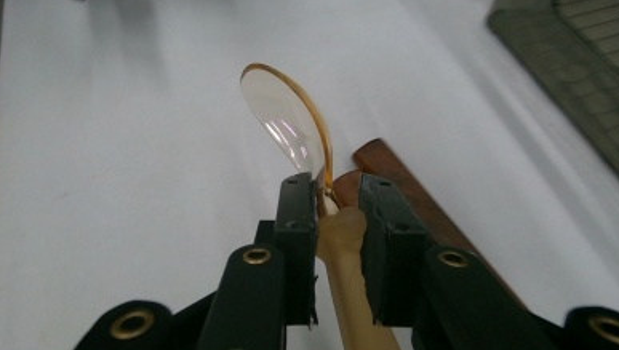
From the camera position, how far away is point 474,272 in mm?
64

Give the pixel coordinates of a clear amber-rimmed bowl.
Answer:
(287, 119)

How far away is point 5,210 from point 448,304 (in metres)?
0.18

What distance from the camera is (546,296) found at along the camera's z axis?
131 mm

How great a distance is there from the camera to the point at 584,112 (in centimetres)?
15.8

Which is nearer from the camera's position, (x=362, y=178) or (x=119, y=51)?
(x=362, y=178)

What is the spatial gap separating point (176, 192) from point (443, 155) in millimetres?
120

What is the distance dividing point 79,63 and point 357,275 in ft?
0.62

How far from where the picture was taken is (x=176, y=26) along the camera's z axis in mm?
199

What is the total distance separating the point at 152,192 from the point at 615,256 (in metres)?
0.19

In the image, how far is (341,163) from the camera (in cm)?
15.5

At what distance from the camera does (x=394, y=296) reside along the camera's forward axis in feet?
0.24

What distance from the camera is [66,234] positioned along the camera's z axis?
0.14 m

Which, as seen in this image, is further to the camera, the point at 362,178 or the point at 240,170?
the point at 240,170

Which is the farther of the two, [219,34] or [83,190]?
[219,34]

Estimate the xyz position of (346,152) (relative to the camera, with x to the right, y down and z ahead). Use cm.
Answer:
(1.7, -1.0, 15.9)

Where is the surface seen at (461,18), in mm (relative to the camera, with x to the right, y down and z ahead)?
(87, -90, 201)

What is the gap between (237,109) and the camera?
0.560ft
